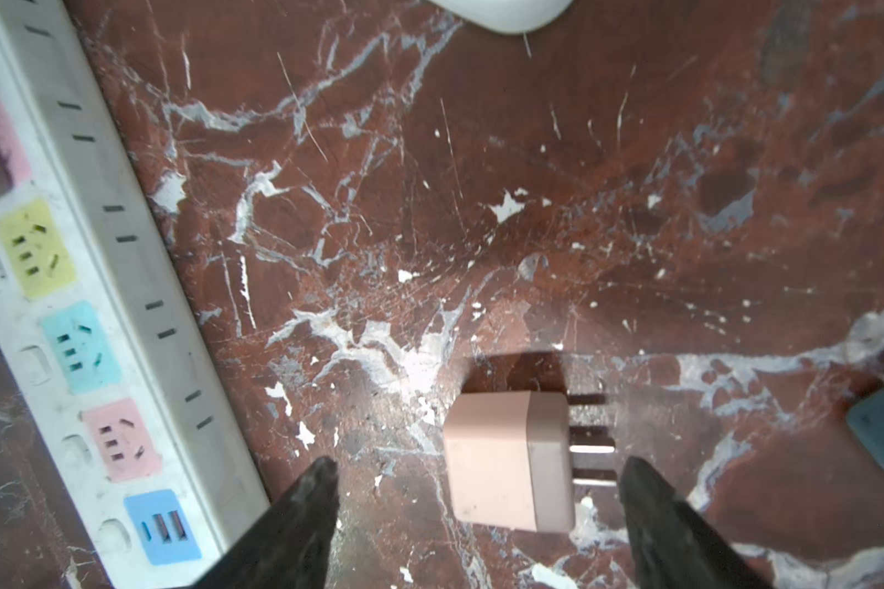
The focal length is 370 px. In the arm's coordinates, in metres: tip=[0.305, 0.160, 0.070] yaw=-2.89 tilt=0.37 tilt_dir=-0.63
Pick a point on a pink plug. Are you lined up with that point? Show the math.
Pink plug: pixel (510, 461)
Where the gripper would land: (507, 363)
Error right in the picture ≈ 0.006 m
Error up in the picture ≈ -0.020 m
Picture right, in the arm's axes = (cos(yaw), sin(yaw)) = (cos(-2.89), sin(-2.89)) = (-0.969, -0.249)
Picture up, in the arm's axes = (-sin(yaw), cos(yaw)) = (0.249, -0.969)
Move = error right * picture right + error up * picture up = 0.006 * (-0.969, -0.249) + (-0.020) * (0.249, -0.969) = (-0.011, 0.018) m
New position = tip + move = (0.305, 0.160) + (-0.011, 0.018) = (0.294, 0.178) m
Length of the move = sqrt((-0.011)^2 + 0.018^2) = 0.021 m
Lined up (within 0.02 m)? 0.021 >= 0.02, so no
